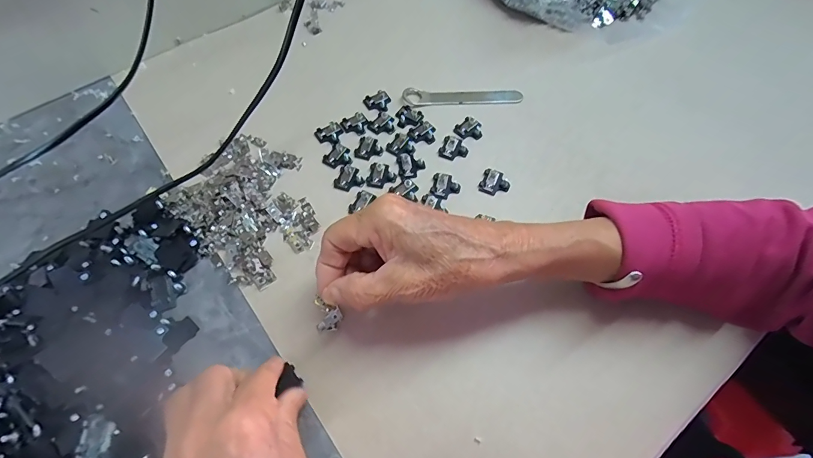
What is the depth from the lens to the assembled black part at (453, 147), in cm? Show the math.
Edge pixels: (438, 151), (468, 151)
Real size across the line of sight: about 2.8 cm
Size in pixels = 468 - 438 = 30 px
Focal length: about 400 px
Distance from the camera = focal length * real size / size in pixels = 400 * 2.8 / 30 = 37.3 cm
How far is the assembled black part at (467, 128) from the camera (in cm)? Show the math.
Edge pixels: (453, 131), (481, 131)
Real size across the line of sight: about 2.6 cm
Size in pixels = 481 - 453 = 28 px
Distance from the camera = focal length * real size / size in pixels = 400 * 2.6 / 28 = 37.1 cm
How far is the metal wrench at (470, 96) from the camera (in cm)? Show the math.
Edge pixels: (401, 96), (522, 100)
Real size across the line of sight: about 11.9 cm
Size in pixels = sqrt((522 - 401)^2 + (100 - 96)^2) = 121 px
Distance from the camera = focal length * real size / size in pixels = 400 * 11.9 / 121 = 39.3 cm
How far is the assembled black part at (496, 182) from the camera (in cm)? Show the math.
Edge pixels: (482, 178), (509, 189)
Real size across the line of sight: about 2.5 cm
Size in pixels = sqrt((509 - 482)^2 + (189 - 178)^2) = 29 px
Distance from the camera = focal length * real size / size in pixels = 400 * 2.5 / 29 = 34.5 cm
